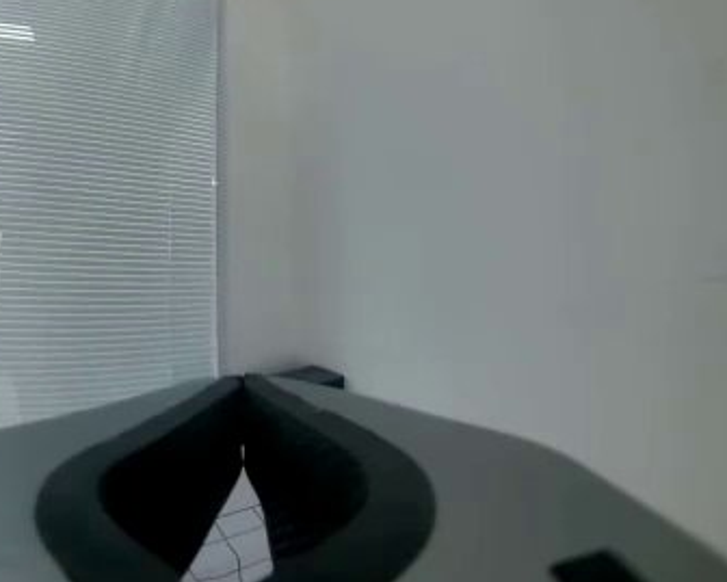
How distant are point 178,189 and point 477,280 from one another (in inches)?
33.46

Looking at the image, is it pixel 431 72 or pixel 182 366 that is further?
pixel 182 366

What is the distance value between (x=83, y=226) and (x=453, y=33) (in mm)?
1087

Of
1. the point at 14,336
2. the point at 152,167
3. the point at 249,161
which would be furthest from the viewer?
the point at 249,161

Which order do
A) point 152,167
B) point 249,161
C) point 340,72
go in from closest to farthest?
1. point 152,167
2. point 340,72
3. point 249,161

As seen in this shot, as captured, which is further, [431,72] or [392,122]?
[392,122]

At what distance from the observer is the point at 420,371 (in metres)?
0.82

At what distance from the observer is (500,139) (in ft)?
2.10

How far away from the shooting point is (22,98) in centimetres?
46.7

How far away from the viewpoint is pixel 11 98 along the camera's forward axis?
444 mm

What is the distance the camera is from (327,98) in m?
0.95

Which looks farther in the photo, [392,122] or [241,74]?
[241,74]

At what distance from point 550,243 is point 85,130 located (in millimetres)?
1175

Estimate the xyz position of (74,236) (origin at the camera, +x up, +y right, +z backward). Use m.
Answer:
(0.117, -0.764, -0.643)

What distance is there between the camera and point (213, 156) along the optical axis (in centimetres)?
91.9

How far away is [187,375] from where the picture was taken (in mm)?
910

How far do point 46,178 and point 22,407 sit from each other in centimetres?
66.0

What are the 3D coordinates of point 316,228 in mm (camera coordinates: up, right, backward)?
(199, -143, -1036)

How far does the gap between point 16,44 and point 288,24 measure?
1.03m

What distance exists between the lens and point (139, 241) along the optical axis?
0.78 metres

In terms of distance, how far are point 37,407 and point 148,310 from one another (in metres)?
0.43

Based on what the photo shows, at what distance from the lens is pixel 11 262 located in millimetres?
526

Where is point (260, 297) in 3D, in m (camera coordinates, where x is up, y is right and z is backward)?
(-0.028, -0.328, -1.041)
